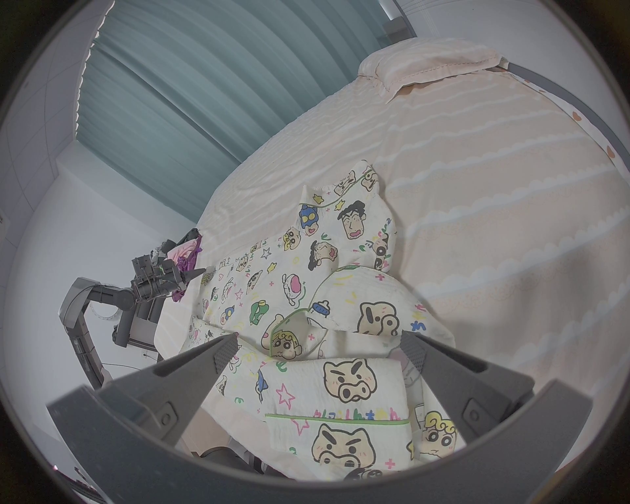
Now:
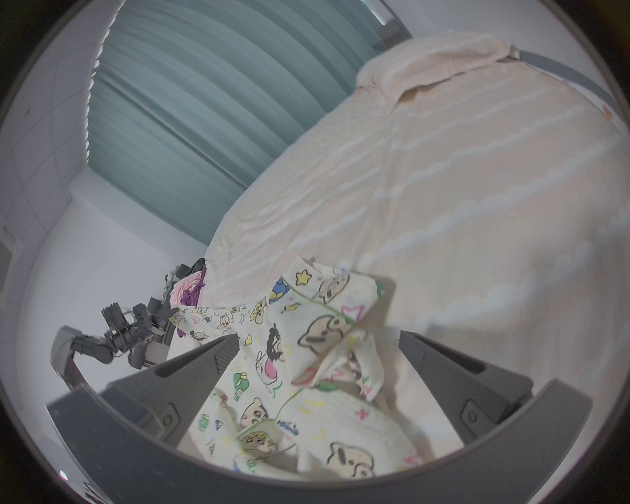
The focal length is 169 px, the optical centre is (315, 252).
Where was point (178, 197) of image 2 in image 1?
[167, 170]
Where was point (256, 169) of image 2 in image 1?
[251, 144]
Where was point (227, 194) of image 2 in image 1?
[219, 168]
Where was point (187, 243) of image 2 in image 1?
[172, 218]
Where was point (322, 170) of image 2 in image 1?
[329, 143]
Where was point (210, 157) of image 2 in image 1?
[204, 130]
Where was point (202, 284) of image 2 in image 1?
[199, 250]
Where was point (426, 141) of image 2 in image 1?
[415, 126]
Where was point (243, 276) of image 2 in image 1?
[253, 230]
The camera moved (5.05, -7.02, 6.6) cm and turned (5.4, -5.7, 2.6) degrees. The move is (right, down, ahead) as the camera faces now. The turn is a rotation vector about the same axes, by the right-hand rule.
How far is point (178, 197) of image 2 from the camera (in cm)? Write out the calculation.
In image 1: (167, 170)
Lens distortion: too large to triangulate
Estimated depth ≈ 170.2 cm
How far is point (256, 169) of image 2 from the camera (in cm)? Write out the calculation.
In image 1: (251, 144)
Lens distortion: too large to triangulate
Estimated depth ≈ 145.5 cm
